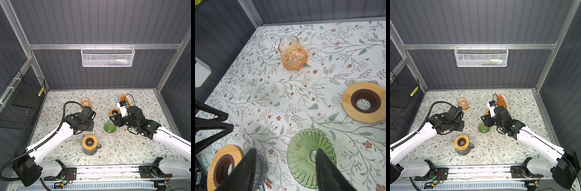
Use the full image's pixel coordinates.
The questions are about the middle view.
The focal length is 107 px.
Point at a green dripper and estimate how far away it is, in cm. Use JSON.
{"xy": [304, 158], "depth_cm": 25.3}
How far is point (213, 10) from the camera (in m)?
0.543
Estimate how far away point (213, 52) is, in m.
0.589
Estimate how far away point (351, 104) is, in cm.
26.8
